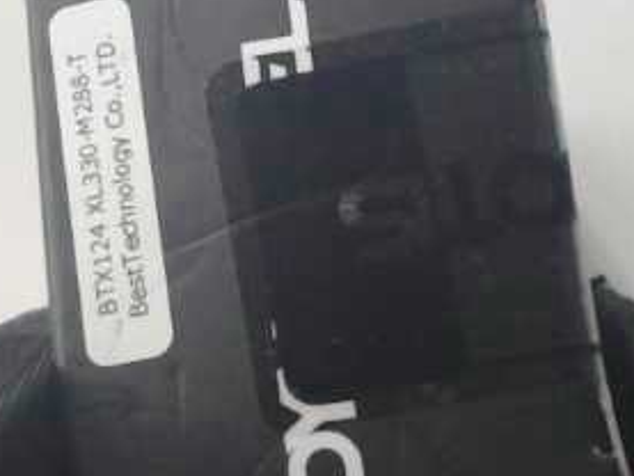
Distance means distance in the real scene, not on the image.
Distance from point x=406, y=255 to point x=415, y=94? about 1.4 cm
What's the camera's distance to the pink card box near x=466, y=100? not visible
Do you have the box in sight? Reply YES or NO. YES
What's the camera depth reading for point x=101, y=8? about 13.7 cm
